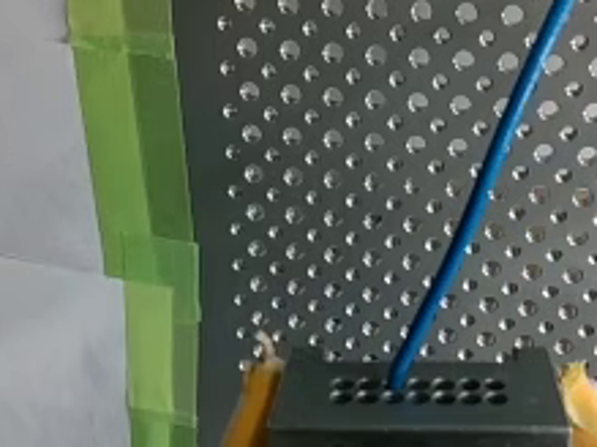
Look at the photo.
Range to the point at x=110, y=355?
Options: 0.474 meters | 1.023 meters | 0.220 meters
0.474 meters
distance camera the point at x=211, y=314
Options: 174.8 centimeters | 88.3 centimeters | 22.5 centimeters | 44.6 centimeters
44.6 centimeters
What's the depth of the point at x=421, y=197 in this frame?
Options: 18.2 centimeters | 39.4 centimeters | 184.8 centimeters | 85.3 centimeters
39.4 centimeters
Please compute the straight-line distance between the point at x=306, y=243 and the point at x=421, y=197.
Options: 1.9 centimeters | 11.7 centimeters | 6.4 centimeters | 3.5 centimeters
6.4 centimeters
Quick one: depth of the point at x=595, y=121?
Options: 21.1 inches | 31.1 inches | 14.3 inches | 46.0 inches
14.3 inches
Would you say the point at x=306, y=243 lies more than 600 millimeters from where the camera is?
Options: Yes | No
No
